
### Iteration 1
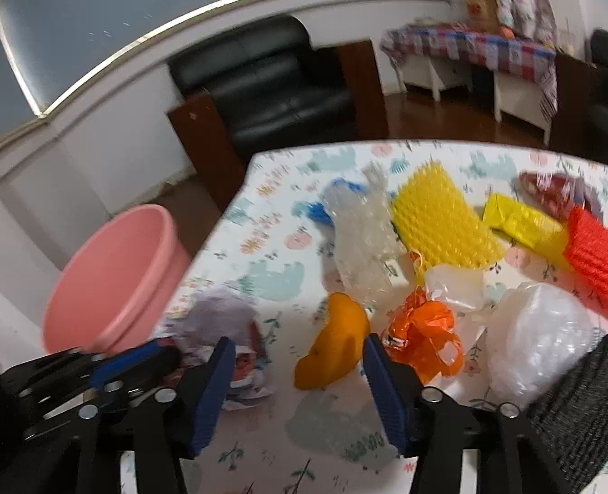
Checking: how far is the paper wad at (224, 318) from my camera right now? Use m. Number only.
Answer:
0.146
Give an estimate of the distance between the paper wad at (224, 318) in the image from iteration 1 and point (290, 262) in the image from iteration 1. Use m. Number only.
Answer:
0.090

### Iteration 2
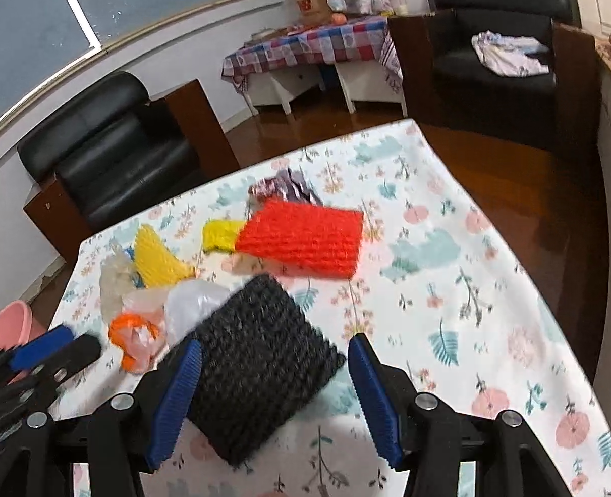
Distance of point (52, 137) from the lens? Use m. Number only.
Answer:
1.148
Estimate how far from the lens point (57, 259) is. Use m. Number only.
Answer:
1.503

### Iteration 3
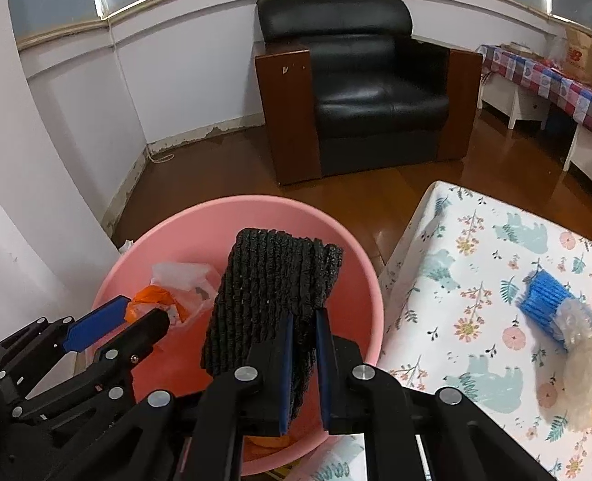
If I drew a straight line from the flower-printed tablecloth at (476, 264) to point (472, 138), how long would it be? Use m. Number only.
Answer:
1.541

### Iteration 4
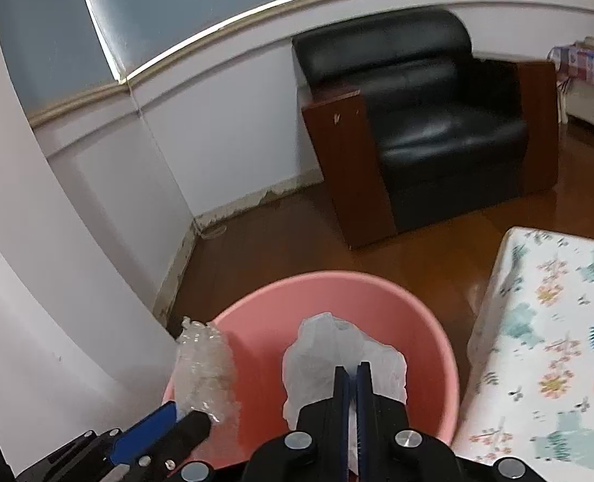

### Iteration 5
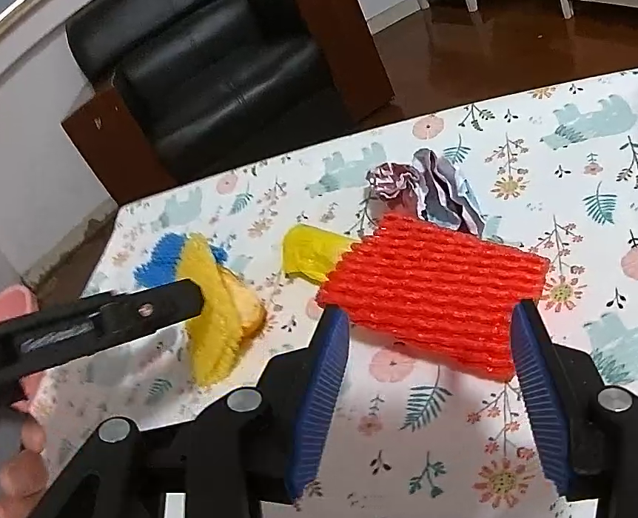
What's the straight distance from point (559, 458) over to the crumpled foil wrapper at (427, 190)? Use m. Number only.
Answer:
0.189
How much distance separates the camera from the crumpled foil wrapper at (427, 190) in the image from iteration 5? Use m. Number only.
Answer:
0.240
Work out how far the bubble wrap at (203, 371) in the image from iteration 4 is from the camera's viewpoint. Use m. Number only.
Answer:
0.184
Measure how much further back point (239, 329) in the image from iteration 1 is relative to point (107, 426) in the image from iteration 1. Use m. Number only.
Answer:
0.092
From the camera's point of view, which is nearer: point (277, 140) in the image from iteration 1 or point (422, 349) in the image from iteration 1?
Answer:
point (422, 349) in the image from iteration 1
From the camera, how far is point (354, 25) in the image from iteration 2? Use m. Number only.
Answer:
1.222
